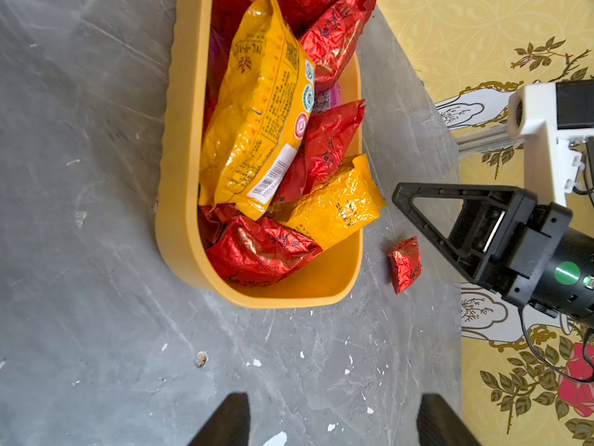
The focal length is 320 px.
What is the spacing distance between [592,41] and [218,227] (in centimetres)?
76.7

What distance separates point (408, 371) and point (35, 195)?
47.4 centimetres

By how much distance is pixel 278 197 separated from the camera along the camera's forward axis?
8.47 inches

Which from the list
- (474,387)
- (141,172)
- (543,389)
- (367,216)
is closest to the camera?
(141,172)

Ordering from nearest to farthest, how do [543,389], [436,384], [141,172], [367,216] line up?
[141,172] → [367,216] → [436,384] → [543,389]

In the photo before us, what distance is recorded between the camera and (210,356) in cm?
23.4

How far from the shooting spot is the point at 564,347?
600 millimetres

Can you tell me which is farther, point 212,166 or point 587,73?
point 587,73

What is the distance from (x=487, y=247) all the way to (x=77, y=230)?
0.250m

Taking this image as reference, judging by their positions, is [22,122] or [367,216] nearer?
[22,122]

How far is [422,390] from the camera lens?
0.495 m

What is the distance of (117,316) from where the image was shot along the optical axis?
19.5cm

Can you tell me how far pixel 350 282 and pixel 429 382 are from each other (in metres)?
0.383

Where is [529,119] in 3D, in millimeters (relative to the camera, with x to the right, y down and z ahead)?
(164, -68, 209)

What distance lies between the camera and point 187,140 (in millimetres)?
172

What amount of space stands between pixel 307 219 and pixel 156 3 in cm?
17.7

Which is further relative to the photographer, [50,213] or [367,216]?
[367,216]

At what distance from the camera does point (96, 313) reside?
18.7 cm

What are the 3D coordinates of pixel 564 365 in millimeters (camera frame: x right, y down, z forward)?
(555, 277, 593)

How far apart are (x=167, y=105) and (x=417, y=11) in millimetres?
534

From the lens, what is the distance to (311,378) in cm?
30.7

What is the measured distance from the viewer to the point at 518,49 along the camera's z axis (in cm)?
58.9

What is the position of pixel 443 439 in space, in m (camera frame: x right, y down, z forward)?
(0.035, 0.049, 0.071)
